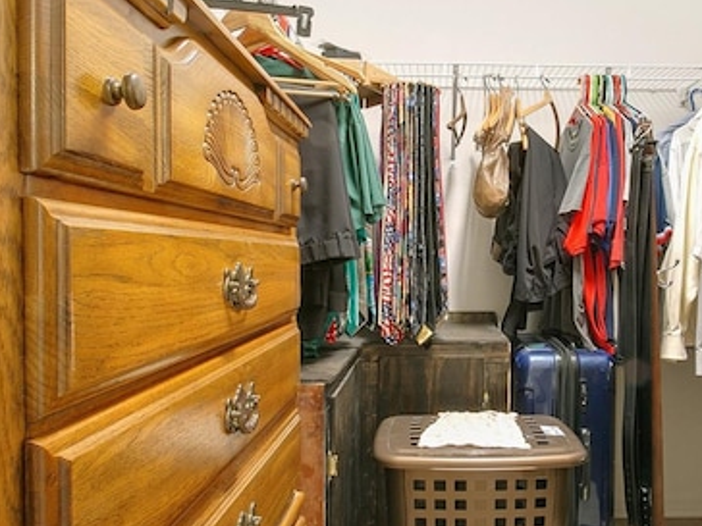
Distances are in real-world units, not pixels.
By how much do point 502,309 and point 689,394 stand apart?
0.87 metres

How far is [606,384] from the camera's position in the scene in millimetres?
1835

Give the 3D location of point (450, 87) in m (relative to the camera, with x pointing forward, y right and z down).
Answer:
(2.34, 0.42, -0.72)

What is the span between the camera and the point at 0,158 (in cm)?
31

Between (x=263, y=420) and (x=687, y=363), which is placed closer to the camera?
(x=263, y=420)

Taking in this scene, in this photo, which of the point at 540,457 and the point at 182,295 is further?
the point at 540,457

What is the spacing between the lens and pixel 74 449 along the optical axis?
0.35 m

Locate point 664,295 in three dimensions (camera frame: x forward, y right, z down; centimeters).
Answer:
(187, 108, 11)

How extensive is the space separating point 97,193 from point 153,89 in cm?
11

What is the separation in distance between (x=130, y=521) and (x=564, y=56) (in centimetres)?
239

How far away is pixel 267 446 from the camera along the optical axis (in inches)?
29.5

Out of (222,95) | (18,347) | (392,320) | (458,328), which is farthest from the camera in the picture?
(458,328)

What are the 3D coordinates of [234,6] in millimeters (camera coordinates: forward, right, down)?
(1315, -249, -563)

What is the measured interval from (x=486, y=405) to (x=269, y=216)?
1.28 meters

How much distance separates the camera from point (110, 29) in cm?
41

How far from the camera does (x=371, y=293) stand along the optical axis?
183cm

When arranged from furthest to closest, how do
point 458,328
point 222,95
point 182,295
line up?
point 458,328 → point 222,95 → point 182,295

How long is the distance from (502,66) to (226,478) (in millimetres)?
2117

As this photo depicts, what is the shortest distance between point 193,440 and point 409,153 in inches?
59.8

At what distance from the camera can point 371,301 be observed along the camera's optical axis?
5.99ft

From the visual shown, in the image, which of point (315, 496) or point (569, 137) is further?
point (569, 137)

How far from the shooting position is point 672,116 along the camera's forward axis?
231cm

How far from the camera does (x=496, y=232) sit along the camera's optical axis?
2106mm
